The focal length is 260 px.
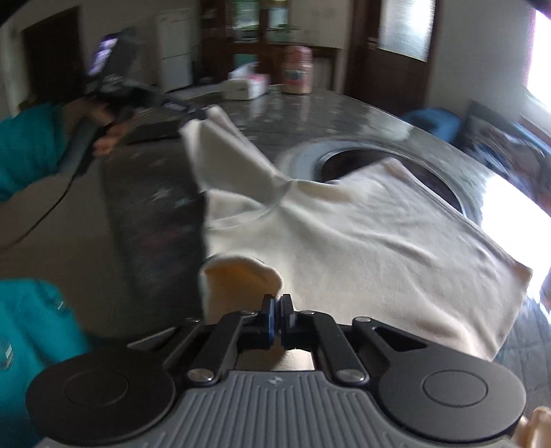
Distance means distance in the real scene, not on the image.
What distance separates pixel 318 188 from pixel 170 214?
171 mm

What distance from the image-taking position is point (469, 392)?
39 mm

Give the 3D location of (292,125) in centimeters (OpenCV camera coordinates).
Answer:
(3.6, -22.6, 47.4)

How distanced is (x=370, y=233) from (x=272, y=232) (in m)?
0.10

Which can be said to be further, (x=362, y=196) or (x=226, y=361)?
(x=362, y=196)

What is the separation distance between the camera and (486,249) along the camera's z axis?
24.5 centimetres

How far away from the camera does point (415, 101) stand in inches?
68.74

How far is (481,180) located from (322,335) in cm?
53.4

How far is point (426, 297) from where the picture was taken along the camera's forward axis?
0.653 feet

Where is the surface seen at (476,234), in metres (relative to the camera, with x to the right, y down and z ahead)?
(0.274, -0.007, 0.269)

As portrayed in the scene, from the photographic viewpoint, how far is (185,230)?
0.842ft

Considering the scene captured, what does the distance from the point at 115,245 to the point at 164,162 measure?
17.2 cm

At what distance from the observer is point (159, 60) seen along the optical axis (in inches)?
112.50

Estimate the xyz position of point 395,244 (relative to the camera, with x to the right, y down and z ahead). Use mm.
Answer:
(126, 5, 246)

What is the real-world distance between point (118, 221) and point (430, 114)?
155.1 cm

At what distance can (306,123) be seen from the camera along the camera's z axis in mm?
484

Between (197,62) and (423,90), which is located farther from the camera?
(197,62)

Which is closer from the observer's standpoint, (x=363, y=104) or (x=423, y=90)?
(x=363, y=104)

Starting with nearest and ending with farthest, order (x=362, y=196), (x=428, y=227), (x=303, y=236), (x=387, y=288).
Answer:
1. (x=387, y=288)
2. (x=303, y=236)
3. (x=428, y=227)
4. (x=362, y=196)

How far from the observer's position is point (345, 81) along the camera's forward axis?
6.750 feet

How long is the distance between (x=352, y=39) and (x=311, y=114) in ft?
6.72

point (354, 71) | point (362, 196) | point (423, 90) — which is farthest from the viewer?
point (354, 71)

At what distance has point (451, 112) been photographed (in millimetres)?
1338
